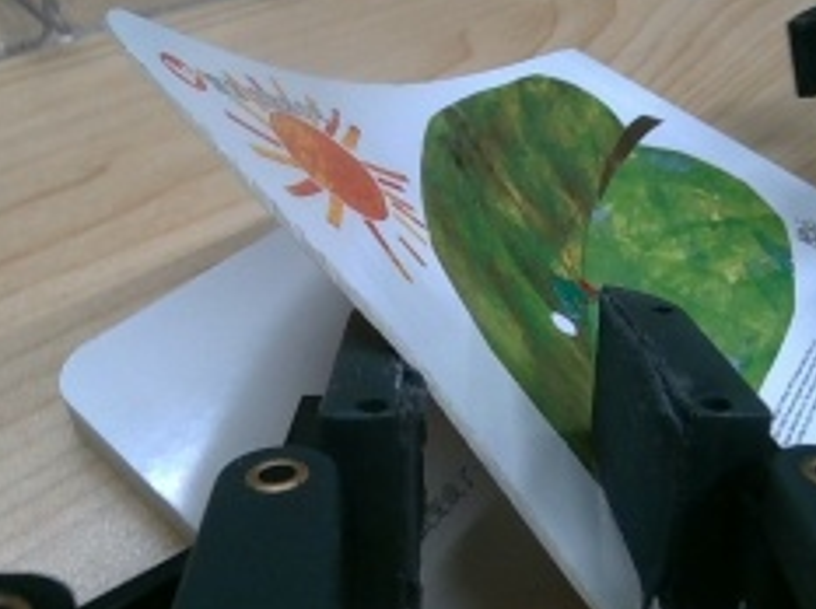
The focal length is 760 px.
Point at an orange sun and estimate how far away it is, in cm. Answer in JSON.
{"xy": [365, 187], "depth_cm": 11.1}
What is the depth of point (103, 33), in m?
0.225
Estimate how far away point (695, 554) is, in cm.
7.6
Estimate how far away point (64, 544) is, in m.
0.128
